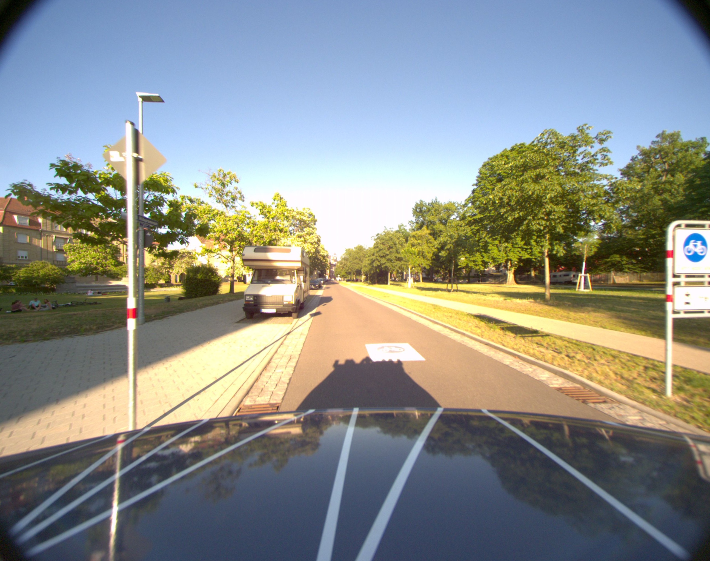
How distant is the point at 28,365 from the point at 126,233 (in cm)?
624

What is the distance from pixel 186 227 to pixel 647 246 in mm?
67166

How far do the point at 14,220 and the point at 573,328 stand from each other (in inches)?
4075

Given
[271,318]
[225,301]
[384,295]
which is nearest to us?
[271,318]

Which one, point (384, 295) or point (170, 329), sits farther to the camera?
point (384, 295)

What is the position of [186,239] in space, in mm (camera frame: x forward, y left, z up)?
(11228, 7660, 1969)

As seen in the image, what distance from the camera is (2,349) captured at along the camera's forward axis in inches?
206

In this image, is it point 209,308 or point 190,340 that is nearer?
point 190,340

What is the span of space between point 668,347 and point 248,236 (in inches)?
877

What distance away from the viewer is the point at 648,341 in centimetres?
632

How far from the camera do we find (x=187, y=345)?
19.8 ft

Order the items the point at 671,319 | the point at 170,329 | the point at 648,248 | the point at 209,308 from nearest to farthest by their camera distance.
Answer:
the point at 671,319
the point at 170,329
the point at 209,308
the point at 648,248

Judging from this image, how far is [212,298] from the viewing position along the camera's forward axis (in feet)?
56.7

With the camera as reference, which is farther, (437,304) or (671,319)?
(437,304)

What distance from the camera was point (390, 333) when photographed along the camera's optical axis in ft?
27.7

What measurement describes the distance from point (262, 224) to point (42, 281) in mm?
45165

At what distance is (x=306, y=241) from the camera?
4865 centimetres

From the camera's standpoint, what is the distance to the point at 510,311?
37.9 feet

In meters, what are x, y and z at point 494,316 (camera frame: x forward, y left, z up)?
(11.05, -6.13, -1.47)

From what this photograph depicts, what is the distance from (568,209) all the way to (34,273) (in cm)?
6578

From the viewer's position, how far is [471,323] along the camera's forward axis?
31.4 feet

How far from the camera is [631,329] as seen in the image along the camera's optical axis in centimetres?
727

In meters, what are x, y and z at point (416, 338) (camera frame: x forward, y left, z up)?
(7.78, -1.88, -1.71)
